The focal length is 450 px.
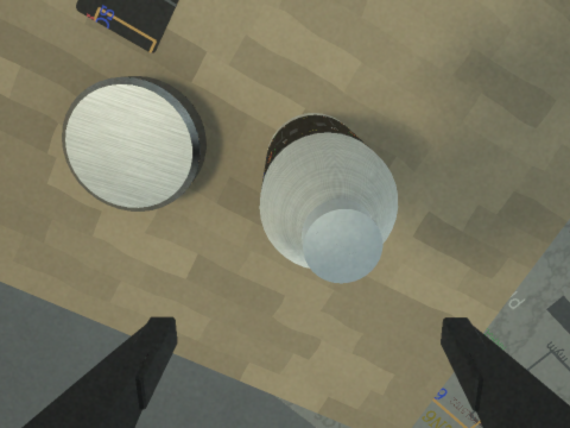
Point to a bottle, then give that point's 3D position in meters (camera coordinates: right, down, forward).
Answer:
(322, 181), at (0.016, -0.014, 0.188)

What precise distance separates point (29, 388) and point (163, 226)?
44.8 cm

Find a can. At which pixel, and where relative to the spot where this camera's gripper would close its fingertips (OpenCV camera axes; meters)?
[133,143], offset (-0.100, -0.076, 0.160)

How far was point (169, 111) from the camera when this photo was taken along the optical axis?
0.277m

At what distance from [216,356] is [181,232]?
0.111 m

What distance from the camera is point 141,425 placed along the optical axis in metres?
0.717

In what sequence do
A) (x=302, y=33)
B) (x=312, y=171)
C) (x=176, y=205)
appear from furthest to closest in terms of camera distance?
(x=176, y=205) > (x=302, y=33) > (x=312, y=171)

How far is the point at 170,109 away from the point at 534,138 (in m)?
0.255

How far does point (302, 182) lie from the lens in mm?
192

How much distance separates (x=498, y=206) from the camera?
1.099 feet

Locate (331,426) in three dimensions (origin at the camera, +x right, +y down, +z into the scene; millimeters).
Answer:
(42, 188, 398)

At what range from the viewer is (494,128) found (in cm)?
31.7

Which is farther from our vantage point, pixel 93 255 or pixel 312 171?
pixel 93 255

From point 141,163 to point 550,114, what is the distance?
0.284 metres

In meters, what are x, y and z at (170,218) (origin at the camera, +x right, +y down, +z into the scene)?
(-0.084, 0.003, 0.335)

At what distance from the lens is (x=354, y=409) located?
0.392 metres

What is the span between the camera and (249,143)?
1.045ft

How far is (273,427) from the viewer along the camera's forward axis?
963mm
